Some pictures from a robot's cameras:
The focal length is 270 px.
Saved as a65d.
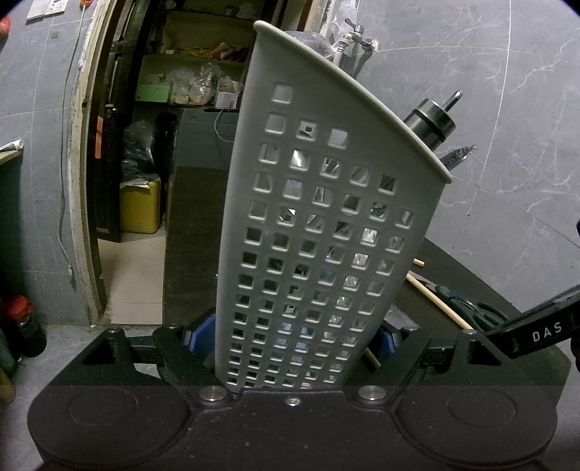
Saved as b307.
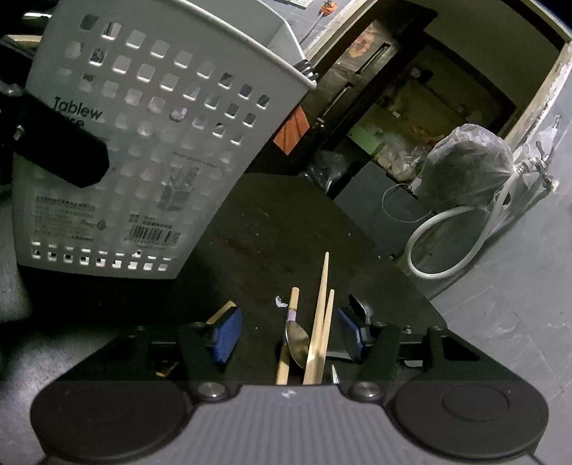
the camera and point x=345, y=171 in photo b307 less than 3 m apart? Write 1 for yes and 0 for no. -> 1
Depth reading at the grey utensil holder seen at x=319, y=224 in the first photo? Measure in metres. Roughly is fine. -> The range from the camera to the grey utensil holder seen at x=319, y=224 in the first photo is 0.08 m.
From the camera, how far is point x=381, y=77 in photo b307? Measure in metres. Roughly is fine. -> The camera sees point x=381, y=77 in photo b307 at a depth of 1.40 m.
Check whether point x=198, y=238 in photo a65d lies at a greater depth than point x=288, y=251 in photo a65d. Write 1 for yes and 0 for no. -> 1
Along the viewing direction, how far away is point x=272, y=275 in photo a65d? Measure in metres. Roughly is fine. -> Measured from the camera, point x=272, y=275 in photo a65d is 0.08 m away.
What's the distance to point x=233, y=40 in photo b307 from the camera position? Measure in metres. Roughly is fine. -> Point x=233, y=40 in photo b307 appears at a camera distance of 0.06 m.
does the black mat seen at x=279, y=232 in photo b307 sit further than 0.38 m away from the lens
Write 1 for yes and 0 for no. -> 0
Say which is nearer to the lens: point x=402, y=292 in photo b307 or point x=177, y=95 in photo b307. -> Of point x=402, y=292 in photo b307 and point x=177, y=95 in photo b307, the camera is closer to point x=177, y=95 in photo b307.
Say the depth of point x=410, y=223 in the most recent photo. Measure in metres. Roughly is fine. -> Point x=410, y=223 in the most recent photo appears at a camera distance of 1.03 m.
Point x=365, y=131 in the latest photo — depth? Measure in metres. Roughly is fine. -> Relative to the camera, point x=365, y=131 in the latest photo sits at a depth of 1.76 m.
